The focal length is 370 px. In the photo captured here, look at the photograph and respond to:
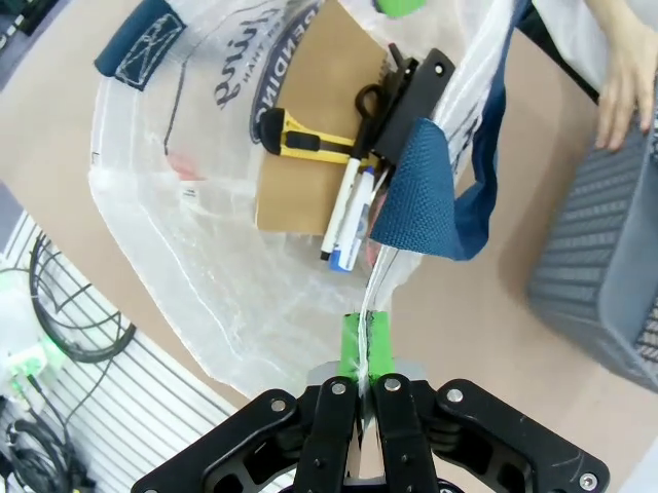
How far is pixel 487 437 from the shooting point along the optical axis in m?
0.083

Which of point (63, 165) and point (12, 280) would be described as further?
point (12, 280)

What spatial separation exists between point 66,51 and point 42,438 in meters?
0.656

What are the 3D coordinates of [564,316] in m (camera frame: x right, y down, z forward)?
(0.219, 0.059, 0.295)

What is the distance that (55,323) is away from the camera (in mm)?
512

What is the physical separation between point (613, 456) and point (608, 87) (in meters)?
0.545

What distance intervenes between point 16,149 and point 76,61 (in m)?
0.150

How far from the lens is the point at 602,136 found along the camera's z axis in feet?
0.976

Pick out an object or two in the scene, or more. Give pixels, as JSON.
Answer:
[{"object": "shopping bag", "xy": [207, 236]}]

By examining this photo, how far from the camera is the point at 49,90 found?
1.235 feet

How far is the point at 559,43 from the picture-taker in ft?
1.325

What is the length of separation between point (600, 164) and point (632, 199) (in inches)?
4.11

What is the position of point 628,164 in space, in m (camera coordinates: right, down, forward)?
(0.279, -0.083, 0.260)

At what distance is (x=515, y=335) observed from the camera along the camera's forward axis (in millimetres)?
397

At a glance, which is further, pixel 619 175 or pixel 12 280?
pixel 12 280

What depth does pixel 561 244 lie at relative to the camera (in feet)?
1.120

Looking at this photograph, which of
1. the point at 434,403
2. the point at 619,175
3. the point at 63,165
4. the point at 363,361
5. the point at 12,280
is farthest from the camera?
the point at 12,280

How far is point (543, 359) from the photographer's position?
399mm
